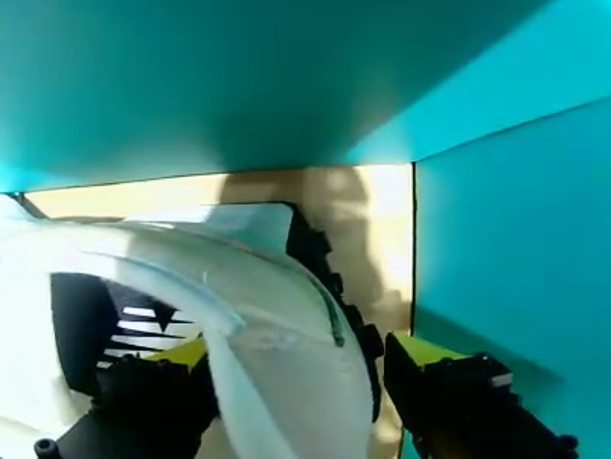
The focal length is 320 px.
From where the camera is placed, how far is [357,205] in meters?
0.149

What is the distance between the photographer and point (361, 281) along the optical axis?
0.153 meters

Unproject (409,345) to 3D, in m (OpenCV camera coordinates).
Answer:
(0.034, 0.038, 0.098)

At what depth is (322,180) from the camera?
145 millimetres

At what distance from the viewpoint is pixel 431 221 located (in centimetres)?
13.6

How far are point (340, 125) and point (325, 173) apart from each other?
0.062m

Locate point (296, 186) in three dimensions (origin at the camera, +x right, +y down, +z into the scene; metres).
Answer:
(-0.004, -0.019, 0.144)

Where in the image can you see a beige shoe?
(41, 311)

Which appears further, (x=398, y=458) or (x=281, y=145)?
(x=398, y=458)

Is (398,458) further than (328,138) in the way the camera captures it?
Yes

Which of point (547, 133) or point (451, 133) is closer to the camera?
point (547, 133)

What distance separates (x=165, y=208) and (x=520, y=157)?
140 mm

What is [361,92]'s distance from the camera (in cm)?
6.0

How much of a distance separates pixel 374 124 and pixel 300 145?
0.095 ft

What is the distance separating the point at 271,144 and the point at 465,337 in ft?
0.333

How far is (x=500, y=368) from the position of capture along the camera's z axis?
0.069 m

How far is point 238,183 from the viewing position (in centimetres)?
14.1

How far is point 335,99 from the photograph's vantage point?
0.064 meters
